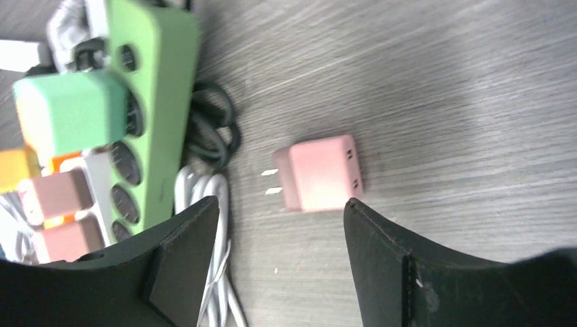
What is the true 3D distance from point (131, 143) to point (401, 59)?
0.178 m.
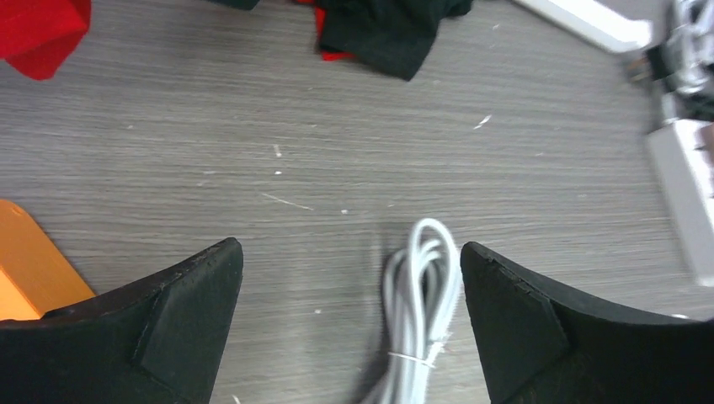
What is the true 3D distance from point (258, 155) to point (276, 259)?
0.078 m.
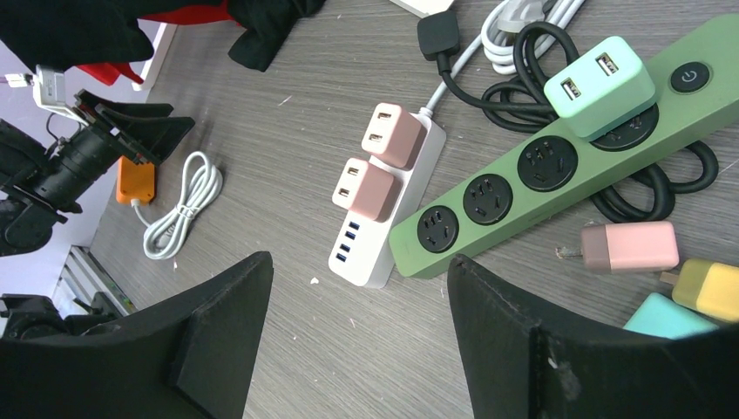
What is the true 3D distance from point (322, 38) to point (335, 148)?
0.157 m.
